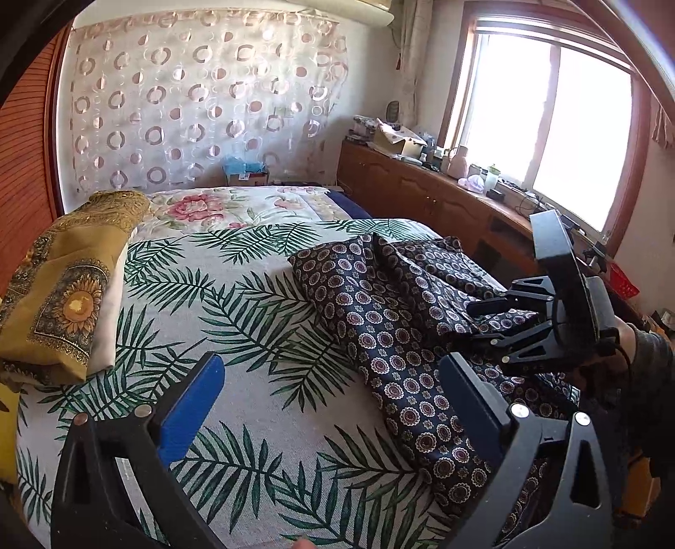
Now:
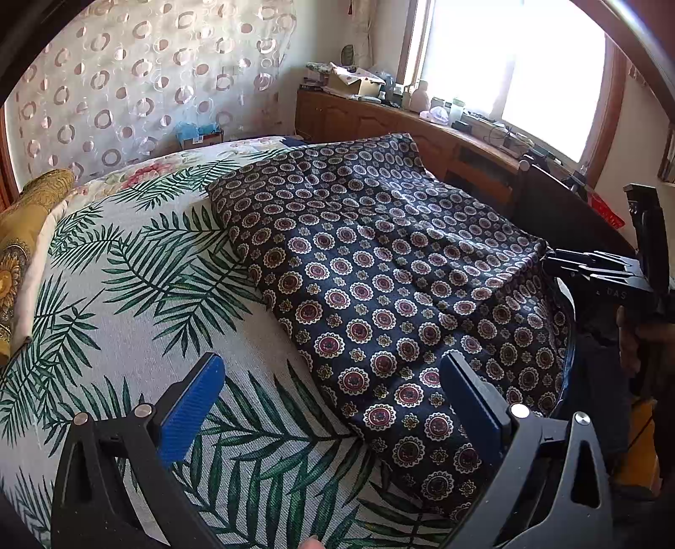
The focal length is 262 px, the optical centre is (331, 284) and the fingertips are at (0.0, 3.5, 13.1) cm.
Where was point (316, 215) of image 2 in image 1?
[395, 311]
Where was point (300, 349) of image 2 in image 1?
[388, 417]
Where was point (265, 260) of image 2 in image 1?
[360, 340]
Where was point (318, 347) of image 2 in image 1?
[402, 417]
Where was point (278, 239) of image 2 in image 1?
[370, 330]
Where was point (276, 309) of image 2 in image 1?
[368, 384]
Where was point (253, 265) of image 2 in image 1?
[350, 343]
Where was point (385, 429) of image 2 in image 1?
[446, 477]
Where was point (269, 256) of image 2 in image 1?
[364, 338]
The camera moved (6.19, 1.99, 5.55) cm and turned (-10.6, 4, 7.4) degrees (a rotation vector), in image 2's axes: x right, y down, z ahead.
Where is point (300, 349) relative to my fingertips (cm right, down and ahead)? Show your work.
In image 1: (388, 417)
Lens distortion: too large to triangulate
Depth by eye ≈ 14.0 cm
Right of the camera = (x - centre x) × depth / focal length = (300 - 331) × 14.0 / 262 = -1.7 cm
Down from the camera = (y - centre y) × depth / focal length = (349 - 284) × 14.0 / 262 = 3.5 cm
Offset = (right, down, depth) - fingertips = (-1.7, 3.5, 14.0) - (0.0, 3.5, 13.1) = (-1.7, 0.0, 0.9) cm
Is that point where the fingertips would close? maybe
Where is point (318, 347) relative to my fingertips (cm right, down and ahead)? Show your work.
In image 1: (402, 417)
Lens distortion: too large to triangulate
Depth by eye ≈ 13.6 cm
Right of the camera = (x - centre x) × depth / focal length = (318 - 331) × 13.6 / 262 = -0.7 cm
Down from the camera = (y - centre y) × depth / focal length = (347 - 284) × 13.6 / 262 = 3.3 cm
Offset = (right, down, depth) - fingertips = (-0.7, 3.3, 13.6) - (0.0, 3.5, 13.1) = (-0.7, -0.2, 0.5) cm
Is that point where the fingertips would close? maybe
